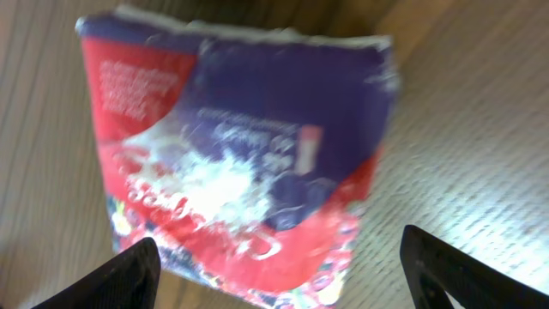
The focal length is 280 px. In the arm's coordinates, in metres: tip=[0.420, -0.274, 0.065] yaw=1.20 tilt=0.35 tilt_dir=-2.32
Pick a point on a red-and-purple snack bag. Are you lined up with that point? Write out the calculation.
Red-and-purple snack bag: pixel (240, 163)
Where the gripper would land: (286, 228)
Error right in the image ≈ -0.017 m
Error up in the image ≈ 0.025 m
Image right, in the arm's axes = (cos(yaw), sin(yaw)) = (cos(1.20), sin(1.20)) = (0.362, 0.932)
Image up, in the arm's axes = (-sin(yaw), cos(yaw)) = (-0.932, 0.362)
Move = error right × image right + error up × image up = -0.017 × (0.362, 0.932) + 0.025 × (-0.932, 0.362) = (-0.029, -0.007) m
New position = tip + move = (0.420, -0.274) + (-0.029, -0.007) = (0.391, -0.281) m
Distance to move = √((-0.029)² + (-0.007)²) = 0.030 m
Lined up (within 0.02 m)? 0.030 ≥ 0.02, so no
